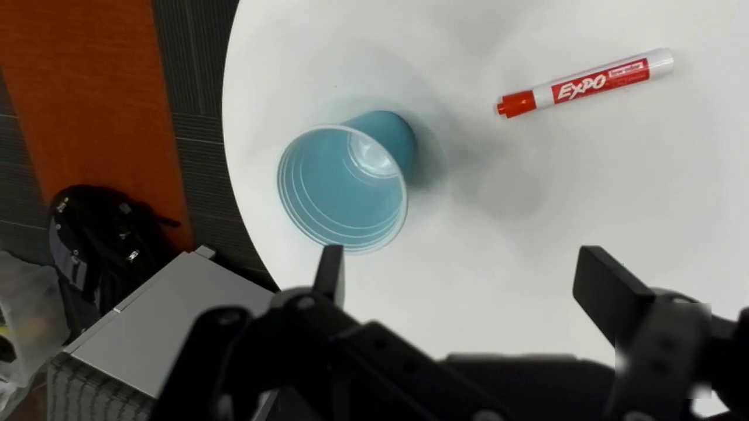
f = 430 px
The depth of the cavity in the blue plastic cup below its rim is 5 inches.
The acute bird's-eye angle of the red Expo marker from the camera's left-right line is 20°.
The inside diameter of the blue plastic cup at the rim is 3 inches.
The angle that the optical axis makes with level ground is 60°.
